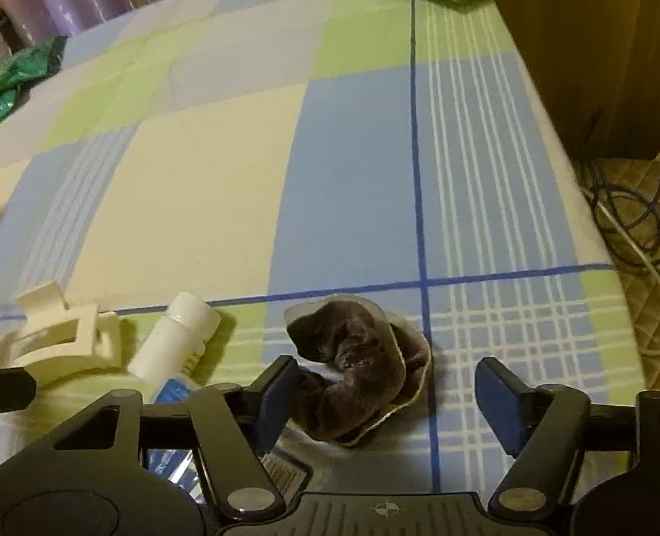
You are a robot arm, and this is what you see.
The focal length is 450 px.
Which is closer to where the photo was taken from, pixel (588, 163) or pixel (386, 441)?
pixel (386, 441)
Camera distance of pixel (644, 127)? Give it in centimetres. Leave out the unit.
62.0
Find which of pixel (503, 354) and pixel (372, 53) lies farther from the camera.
pixel (372, 53)
